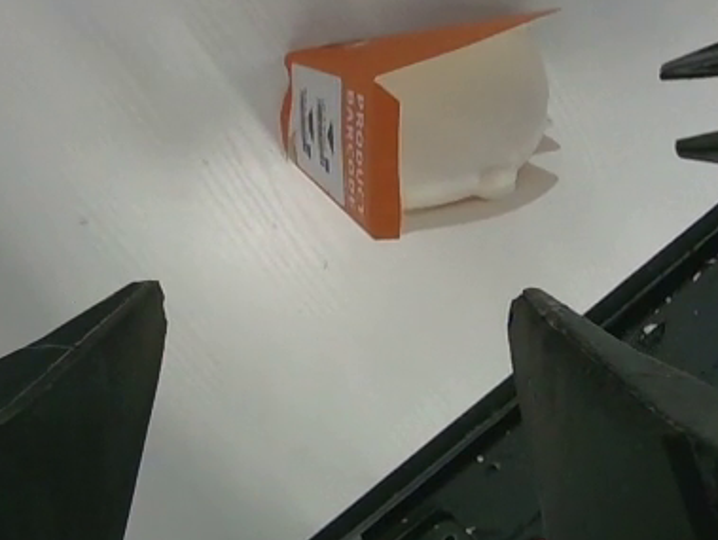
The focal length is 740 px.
Tell me the distance from the camera to the spot at pixel [423, 313]. Somewhere near 40.5 cm.
The spot at pixel [514, 144] and the spot at pixel [135, 408]: which of them is farther from the lens? The spot at pixel [514, 144].
What's the z-distance of the spot at pixel [319, 450] from the camera? Roughly 41.2 cm.
Quick one: depth of the spot at pixel [459, 131]? I'd estimate 25.9 cm.
Is the spot at pixel [478, 80] further away from the camera than the spot at pixel [213, 387]? No.
